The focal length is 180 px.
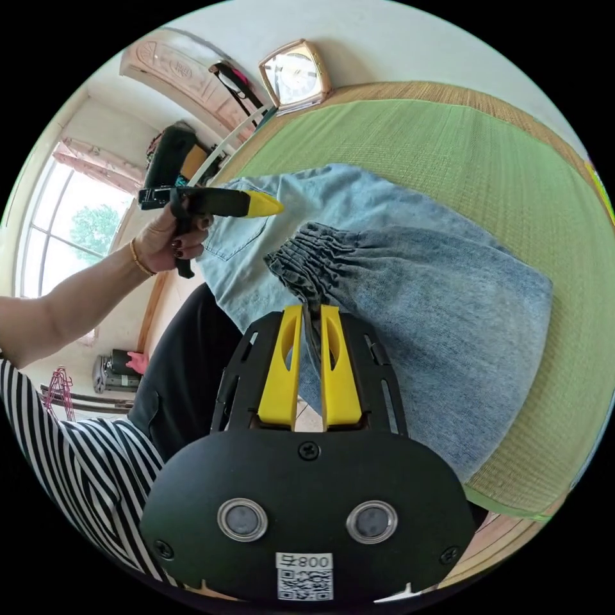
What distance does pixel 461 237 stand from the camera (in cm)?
14.3

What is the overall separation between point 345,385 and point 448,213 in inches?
9.15

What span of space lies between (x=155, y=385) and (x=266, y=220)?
370mm

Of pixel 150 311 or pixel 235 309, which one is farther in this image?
pixel 150 311

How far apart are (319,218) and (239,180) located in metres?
0.317

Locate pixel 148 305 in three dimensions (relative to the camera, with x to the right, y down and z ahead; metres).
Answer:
(-2.834, -0.134, 2.419)

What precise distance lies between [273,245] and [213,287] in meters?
0.140

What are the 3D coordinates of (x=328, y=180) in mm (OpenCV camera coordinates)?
(33, -232, 265)

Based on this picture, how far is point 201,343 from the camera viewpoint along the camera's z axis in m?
0.284

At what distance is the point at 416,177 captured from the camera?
20.2cm

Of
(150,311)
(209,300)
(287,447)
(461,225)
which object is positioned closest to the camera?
(287,447)

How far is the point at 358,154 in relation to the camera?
0.267 meters

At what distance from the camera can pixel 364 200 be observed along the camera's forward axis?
0.734 ft

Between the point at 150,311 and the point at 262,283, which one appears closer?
the point at 262,283

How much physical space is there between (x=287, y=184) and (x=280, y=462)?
16.07 inches

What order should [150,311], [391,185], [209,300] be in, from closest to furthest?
1. [391,185]
2. [209,300]
3. [150,311]

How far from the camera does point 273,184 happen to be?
0.334m

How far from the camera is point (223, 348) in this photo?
28.9 cm

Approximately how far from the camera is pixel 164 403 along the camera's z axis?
0.227 meters

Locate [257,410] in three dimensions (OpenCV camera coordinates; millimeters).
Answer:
(-20, 37, 61)

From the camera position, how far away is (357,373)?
7.5 cm

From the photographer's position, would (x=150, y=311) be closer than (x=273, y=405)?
No

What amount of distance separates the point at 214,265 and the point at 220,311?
0.106m
